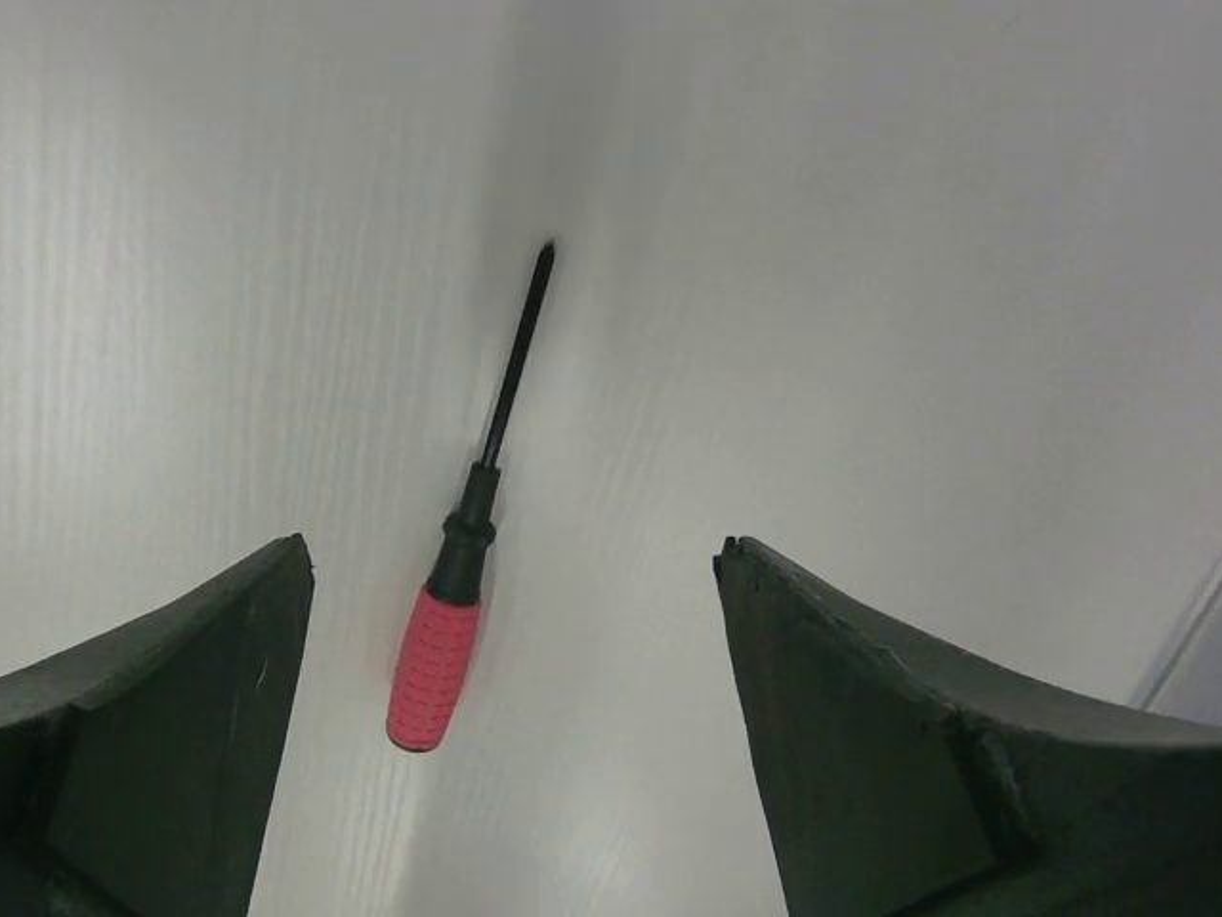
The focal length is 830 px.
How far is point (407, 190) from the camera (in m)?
0.220
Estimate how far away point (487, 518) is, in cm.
25.5
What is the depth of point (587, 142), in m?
0.221
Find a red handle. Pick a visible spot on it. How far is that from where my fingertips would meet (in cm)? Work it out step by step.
Where the fingertips would meet: at (513, 554), depth ~ 15.0 cm
Red handle: at (440, 639), depth ~ 25.6 cm
Ahead = object depth - fingertip depth = 25.6 - 15.0 = 10.6 cm
Right of the fingertips ~ -2.4 cm
Down from the fingertips ~ 3.9 cm
Total distance = sqrt(ahead**2 + right**2 + down**2) = sqrt(10.6**2 + (-2.4)**2 + 3.9**2) = 11.5 cm
